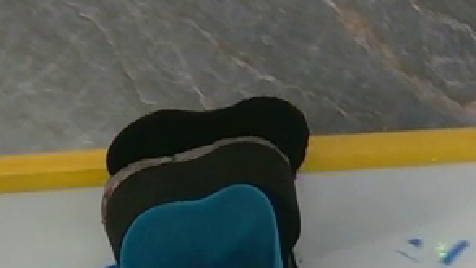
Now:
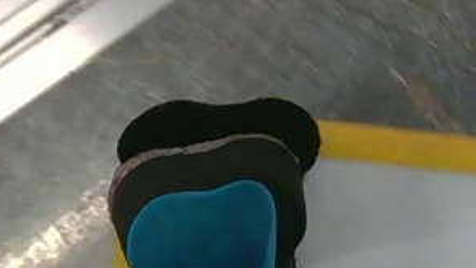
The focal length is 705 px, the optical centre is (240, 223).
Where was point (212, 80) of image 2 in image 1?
[146, 1]
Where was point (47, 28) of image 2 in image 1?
out of view
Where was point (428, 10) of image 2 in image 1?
out of view
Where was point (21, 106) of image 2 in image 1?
out of view
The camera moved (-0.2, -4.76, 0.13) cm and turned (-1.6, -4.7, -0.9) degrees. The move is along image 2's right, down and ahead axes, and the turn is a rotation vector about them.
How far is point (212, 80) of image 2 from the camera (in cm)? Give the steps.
Match in image 1: (146, 1)
Lens distortion: small
With the camera's turn undone = (146, 1) rotated by (1.6, 4.7, 0.9) degrees = (207, -20)
Parallax in y = -20 - 80 = -100 px
Pixels from centre = -20 - 223 = -243 px
Depth = (focal length * move down - pixels from centre * move ahead) / parallax = (705 * (-4.76) - (-243) * 0.13) / (-100) = (-3355.8 - (-31.59)) / (-100) = -3324.21 / (-100) = 33.2 cm
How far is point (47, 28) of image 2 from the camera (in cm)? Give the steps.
Match in image 1: out of view, so can't triangulate
Depth by eye ~ 34.5 cm
